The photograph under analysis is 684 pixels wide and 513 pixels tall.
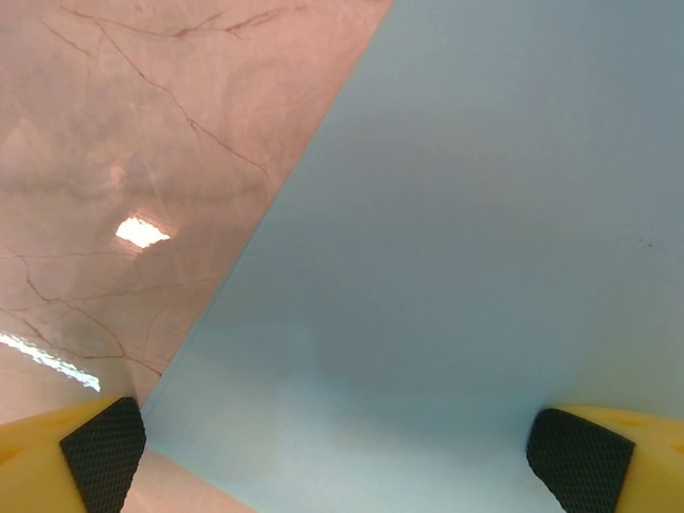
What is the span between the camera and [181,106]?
6.2 cm

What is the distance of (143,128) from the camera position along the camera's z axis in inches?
2.49

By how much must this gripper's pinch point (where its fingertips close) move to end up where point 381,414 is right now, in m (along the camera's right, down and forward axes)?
(0.007, -0.006, -0.014)

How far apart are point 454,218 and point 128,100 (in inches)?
2.07

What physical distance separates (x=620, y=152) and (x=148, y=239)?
0.075 metres

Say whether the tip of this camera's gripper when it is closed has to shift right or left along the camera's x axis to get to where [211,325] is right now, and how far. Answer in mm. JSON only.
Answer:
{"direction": "left", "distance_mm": 24}

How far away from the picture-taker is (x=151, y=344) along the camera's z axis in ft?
0.248

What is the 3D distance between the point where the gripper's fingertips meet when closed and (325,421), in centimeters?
1.4

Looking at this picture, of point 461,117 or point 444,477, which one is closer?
point 461,117

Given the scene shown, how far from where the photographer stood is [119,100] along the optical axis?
0.062m

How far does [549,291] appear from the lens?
0.069 m

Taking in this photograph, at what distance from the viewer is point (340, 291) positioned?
71mm

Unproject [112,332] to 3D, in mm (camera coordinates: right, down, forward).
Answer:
(-40, 13, 75)

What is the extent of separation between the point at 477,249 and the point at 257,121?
0.040 metres

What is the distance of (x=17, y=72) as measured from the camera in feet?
0.201

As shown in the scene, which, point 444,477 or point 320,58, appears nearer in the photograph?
point 320,58

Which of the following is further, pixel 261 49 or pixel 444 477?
pixel 444 477

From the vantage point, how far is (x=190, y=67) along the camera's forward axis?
0.060 meters

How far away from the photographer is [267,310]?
7.2 centimetres

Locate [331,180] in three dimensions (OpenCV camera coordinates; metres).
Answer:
(-0.001, -0.012, 0.065)

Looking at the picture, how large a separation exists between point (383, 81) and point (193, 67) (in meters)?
0.027

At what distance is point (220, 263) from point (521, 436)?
0.210ft

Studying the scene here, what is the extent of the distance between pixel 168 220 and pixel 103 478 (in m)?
0.045

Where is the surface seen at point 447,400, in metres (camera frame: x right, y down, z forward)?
(0.020, 0.026, 0.077)
